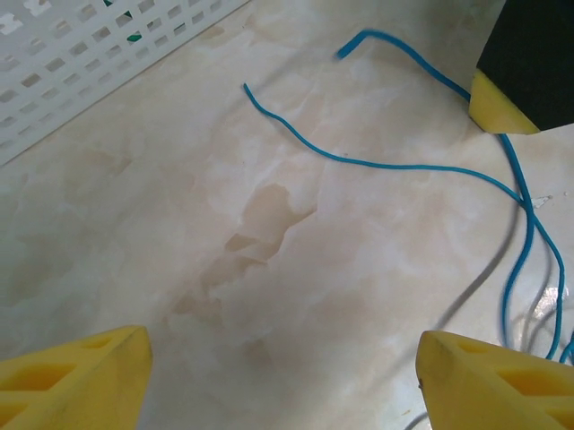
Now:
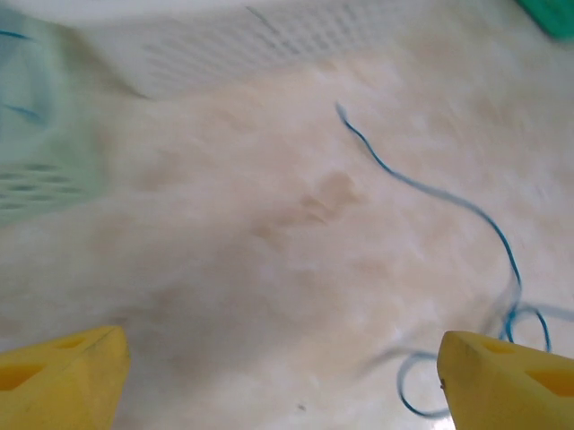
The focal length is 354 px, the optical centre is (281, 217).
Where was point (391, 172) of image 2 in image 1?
[339, 159]
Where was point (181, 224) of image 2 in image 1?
[81, 330]
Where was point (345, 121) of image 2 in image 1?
[256, 105]
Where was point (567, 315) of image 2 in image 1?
out of view
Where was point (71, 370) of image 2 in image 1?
on the gripper
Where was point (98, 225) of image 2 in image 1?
out of view
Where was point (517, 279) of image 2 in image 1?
[553, 254]
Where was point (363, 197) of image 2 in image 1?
[310, 209]
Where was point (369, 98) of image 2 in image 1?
[282, 59]
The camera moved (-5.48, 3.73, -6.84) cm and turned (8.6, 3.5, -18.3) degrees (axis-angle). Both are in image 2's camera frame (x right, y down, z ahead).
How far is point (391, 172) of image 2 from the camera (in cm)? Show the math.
Match in image 1: (339, 159)
Lens distortion: small
With the camera's turn undone = (339, 159) rotated by (-8.6, -3.5, 18.3) degrees = (323, 229)
Disparity in x = 323 - 391 = -68 px
Pixels from centre = 323 - 281 = 42 px
Depth = (focal length × move right - pixels from centre × move ahead) / disparity = (354 × (-5.48) - 42 × (-6.84)) / (-68) = (-1939.92 - (-287.28)) / (-68) = -1652.64 / (-68) = 24.3 cm
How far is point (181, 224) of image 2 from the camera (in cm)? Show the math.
Match in image 1: (81, 330)
Lens distortion: small
With the camera's turn undone = (81, 330) rotated by (-8.6, -3.5, 18.3) degrees = (4, 316)
Disparity in x = 4 - 181 = -177 px
Pixels from centre = 4 - 281 = -277 px
Depth = (focal length × move right - pixels from centre × move ahead) / disparity = (354 × (-5.48) - (-277) × (-6.84)) / (-177) = (-1939.92 - 1894.68) / (-177) = -3834.6 / (-177) = 21.7 cm
